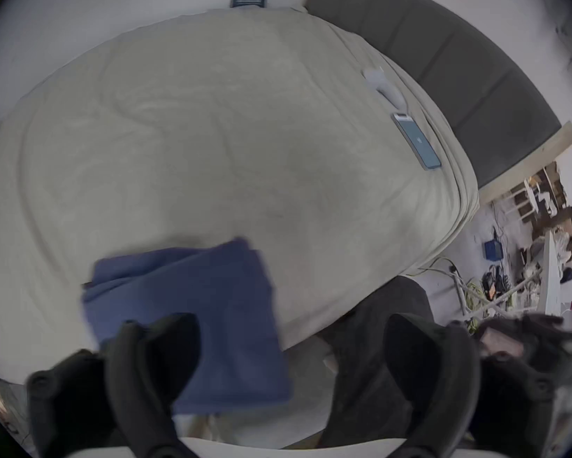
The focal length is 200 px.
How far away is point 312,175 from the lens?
28.5 centimetres

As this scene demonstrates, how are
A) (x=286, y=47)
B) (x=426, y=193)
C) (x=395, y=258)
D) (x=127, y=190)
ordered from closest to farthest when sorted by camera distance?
1. (x=127, y=190)
2. (x=395, y=258)
3. (x=426, y=193)
4. (x=286, y=47)

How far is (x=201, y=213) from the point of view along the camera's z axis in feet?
0.77

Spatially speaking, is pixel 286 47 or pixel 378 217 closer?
pixel 378 217

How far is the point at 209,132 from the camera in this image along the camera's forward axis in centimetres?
26.7

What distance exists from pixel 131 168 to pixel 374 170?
1.278ft

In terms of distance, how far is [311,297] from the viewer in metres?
0.24

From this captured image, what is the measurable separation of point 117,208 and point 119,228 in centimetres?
3.1

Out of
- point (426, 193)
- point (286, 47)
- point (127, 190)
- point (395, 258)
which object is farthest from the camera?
point (286, 47)

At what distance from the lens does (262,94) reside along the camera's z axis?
0.31m

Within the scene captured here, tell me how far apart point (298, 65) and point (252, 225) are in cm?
40.6

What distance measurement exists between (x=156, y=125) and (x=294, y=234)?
28.0 centimetres

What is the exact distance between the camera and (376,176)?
0.31 m

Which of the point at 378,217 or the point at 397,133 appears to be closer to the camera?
the point at 378,217

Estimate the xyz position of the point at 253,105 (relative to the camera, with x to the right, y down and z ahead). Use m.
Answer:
(-0.058, -0.213, 0.300)

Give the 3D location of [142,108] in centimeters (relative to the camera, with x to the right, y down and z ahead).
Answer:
(-25.6, -21.0, 25.0)

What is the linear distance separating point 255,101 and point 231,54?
0.21 meters

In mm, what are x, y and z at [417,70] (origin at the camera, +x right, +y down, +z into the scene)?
(379, -455, 365)

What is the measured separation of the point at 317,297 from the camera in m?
0.24

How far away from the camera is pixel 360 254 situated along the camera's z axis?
26.7cm

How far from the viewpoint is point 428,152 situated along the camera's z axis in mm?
366

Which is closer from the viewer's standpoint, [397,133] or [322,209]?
[322,209]

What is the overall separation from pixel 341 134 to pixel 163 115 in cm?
31.4
